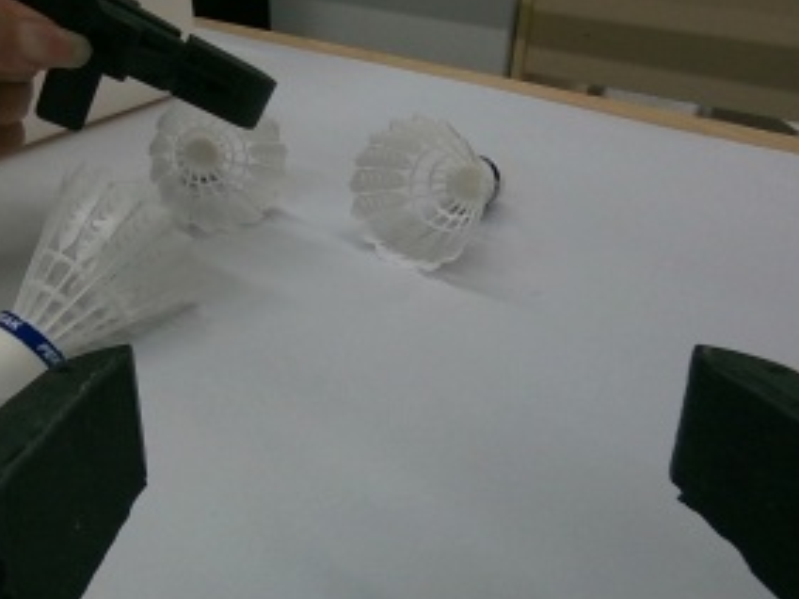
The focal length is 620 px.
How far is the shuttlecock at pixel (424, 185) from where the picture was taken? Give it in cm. 25.7 cm
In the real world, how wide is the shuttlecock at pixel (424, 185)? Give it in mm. 59 mm
